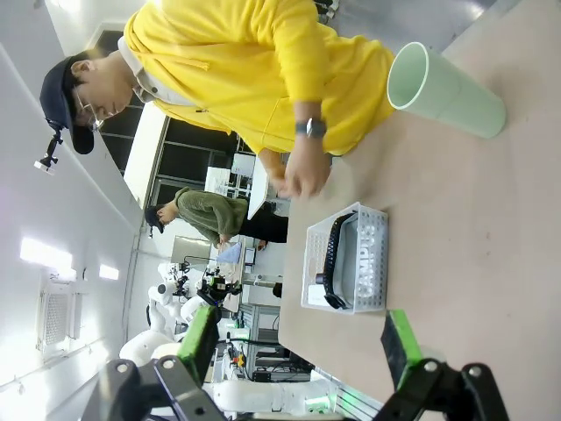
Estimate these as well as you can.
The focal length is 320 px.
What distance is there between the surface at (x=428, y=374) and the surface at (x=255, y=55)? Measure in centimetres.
60.8
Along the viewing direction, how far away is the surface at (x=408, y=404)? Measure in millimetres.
74
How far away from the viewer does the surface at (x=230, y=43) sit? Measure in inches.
21.4
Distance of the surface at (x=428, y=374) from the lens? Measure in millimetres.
85
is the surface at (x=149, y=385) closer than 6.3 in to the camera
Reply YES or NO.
YES
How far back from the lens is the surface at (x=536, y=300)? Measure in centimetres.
24.0
